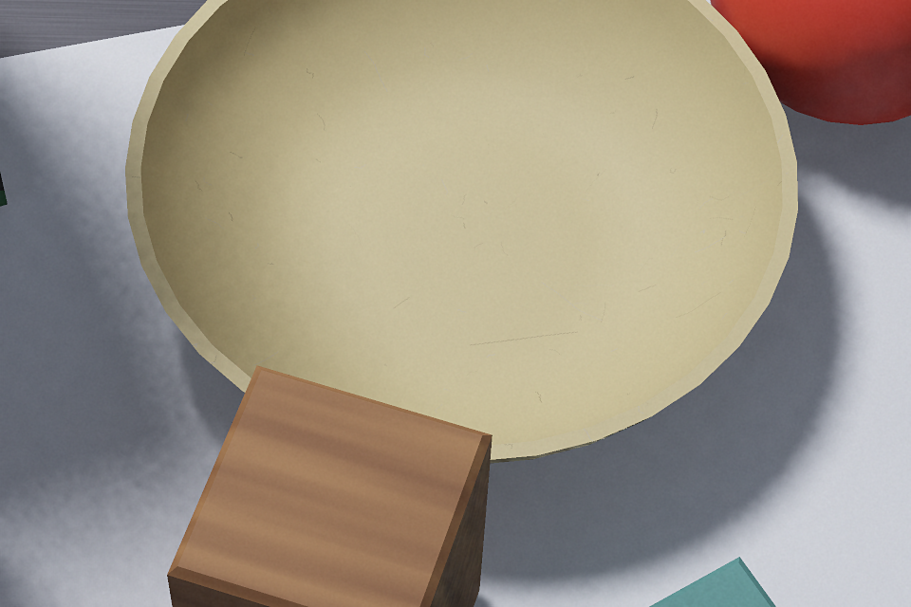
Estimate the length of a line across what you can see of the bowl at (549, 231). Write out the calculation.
Real size ≈ 12.6 cm
Endpoints: (132, 231), (792, 231)
Apparent size = 792 − 132 = 660 px
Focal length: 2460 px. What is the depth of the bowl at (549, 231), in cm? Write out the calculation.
Depth = focal length × real size / apparent size = 2460 × 12.6 / 660 = 47.0 cm
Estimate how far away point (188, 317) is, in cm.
45.6
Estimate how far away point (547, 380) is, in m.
0.48
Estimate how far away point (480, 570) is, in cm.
45.2
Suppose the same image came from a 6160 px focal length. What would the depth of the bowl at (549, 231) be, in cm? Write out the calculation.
Depth = focal length × real size / apparent size = 6160 × 12.6 / 660 = 117.6 cm
